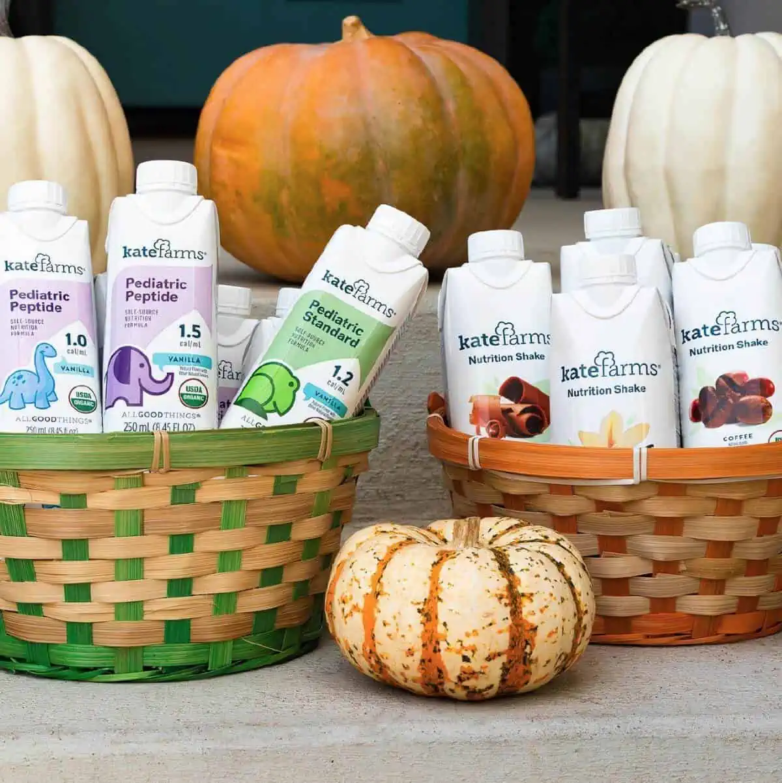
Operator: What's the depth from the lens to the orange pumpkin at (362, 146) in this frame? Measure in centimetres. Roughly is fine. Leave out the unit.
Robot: 130
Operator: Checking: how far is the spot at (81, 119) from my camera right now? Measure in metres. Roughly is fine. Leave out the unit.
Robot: 1.30
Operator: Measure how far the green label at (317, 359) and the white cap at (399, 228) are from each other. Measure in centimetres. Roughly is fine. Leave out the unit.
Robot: 8
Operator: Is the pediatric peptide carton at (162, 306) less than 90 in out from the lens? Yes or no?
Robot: yes
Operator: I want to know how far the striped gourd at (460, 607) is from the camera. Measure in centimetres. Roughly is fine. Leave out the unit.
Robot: 88
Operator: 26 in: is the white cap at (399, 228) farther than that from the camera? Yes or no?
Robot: yes
